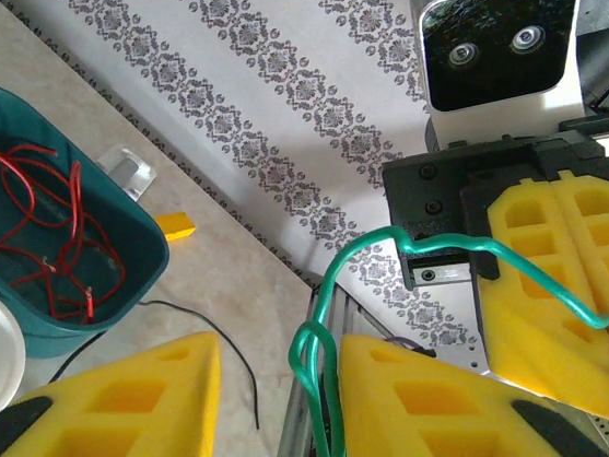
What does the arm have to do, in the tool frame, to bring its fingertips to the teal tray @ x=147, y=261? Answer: 12.6cm left, 16.2cm down and 27.1cm forward.
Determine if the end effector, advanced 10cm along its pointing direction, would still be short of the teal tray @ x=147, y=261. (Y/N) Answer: Y.
